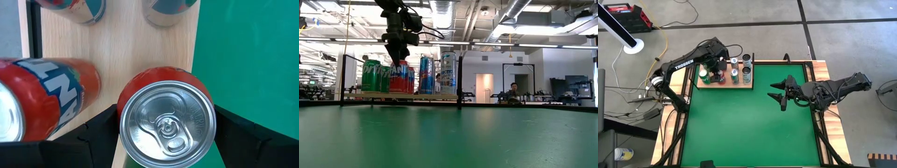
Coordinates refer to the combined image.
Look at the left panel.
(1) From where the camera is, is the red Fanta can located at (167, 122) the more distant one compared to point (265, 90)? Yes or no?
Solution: No
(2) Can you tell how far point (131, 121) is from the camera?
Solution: 8.3 centimetres
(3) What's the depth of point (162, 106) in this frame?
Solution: 8.2 centimetres
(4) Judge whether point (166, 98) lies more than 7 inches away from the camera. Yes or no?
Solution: No
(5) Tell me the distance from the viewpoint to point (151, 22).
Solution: 18.2 centimetres
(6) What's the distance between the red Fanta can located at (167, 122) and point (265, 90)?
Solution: 24.6 centimetres
